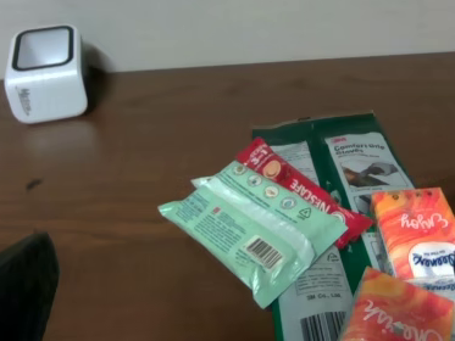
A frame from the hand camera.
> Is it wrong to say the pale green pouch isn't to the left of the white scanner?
no
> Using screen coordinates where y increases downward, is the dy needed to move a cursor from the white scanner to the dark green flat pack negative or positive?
positive
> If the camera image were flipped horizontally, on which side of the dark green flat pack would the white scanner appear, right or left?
right
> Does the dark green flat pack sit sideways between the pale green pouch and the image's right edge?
yes
